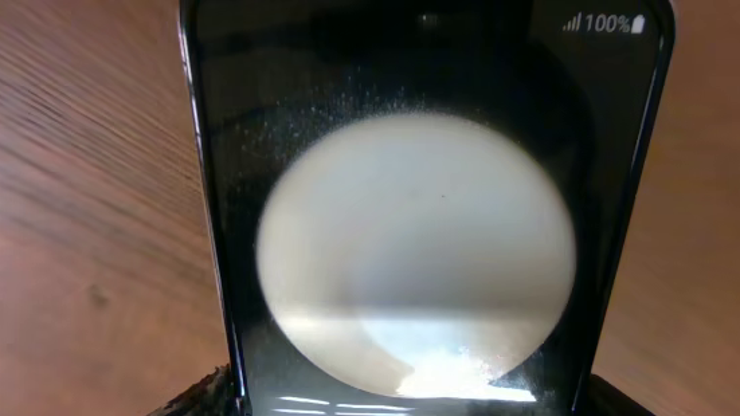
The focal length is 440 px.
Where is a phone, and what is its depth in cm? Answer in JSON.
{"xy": [527, 78], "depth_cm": 6.5}
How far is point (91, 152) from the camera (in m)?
0.134
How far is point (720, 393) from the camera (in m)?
0.179
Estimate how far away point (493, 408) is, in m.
0.089
